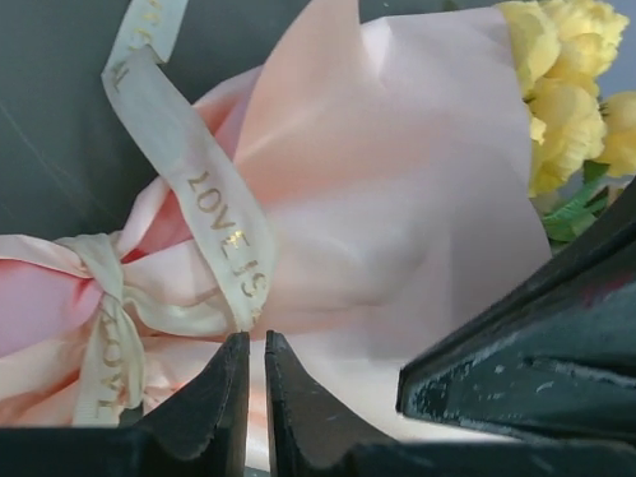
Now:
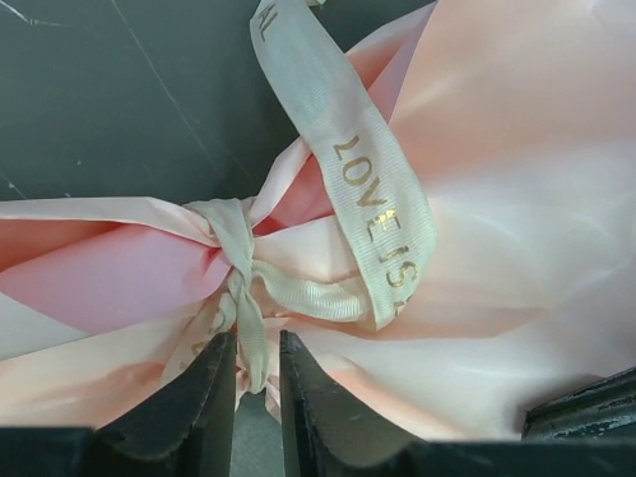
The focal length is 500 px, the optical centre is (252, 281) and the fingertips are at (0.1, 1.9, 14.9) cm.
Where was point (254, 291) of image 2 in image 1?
[125, 313]
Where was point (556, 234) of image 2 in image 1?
[372, 245]
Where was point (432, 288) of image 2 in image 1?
[279, 294]
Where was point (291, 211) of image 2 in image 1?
[155, 241]
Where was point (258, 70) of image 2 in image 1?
[113, 117]
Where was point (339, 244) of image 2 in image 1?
[199, 264]
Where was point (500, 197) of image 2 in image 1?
[322, 216]
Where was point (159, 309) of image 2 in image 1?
[39, 337]
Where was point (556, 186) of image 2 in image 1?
[367, 208]
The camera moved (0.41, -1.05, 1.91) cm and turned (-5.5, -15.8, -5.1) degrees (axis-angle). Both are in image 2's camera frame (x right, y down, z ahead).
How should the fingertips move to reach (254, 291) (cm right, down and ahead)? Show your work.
Same point in image 1: (125, 313)
Lens distortion: small
Corrected for the turn = (125, 313) rotated by (5.5, 15.8, 5.1) degrees = (265, 259)
Shift in y = 259 − 291 = -32 px
Pixels from centre = 259 − 281 = -22 px
Depth = (focal length × move down − pixels from centre × move ahead) / shift = (500 × (-1.05) − (-22) × 1.91) / (-32) = (-525 − (-42.02)) / (-32) = -482.98 / (-32) = 15.1 cm
Right of the camera = (x − centre x) × depth / focal length = (254 − 252) × 15.1 / 500 = 0.1 cm
Down from the camera = (y − centre y) × depth / focal length = (291 − 281) × 15.1 / 500 = 0.3 cm
Offset = (right, down, depth) − fingertips = (0.1, 0.3, 15.1) − (0.1, 1.9, 14.9) = (0.0, -1.6, 0.2) cm
Between the fingers? maybe
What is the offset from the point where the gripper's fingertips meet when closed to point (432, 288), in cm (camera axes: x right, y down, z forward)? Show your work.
Same point in image 1: (279, 294)
Lens distortion: small
Corrected for the turn = (279, 294) rotated by (5.5, 15.8, 5.1) degrees = (424, 254)
Shift in y = 254 − 288 = -34 px
Pixels from centre = 254 − 281 = -27 px
Depth = (focal length × move down − pixels from centre × move ahead) / shift = (500 × (-1.05) − (-27) × 1.91) / (-34) = (-525 − (-51.57)) / (-34) = -473.43 / (-34) = 13.9 cm
Right of the camera = (x − centre x) × depth / focal length = (432 − 252) × 13.9 / 500 = 5.0 cm
Down from the camera = (y − centre y) × depth / focal length = (288 − 281) × 13.9 / 500 = 0.2 cm
Offset = (right, down, depth) − fingertips = (5.0, 0.2, 13.9) − (0.1, 1.9, 14.9) = (4.9, -1.7, -1.0) cm
Between the fingers? maybe
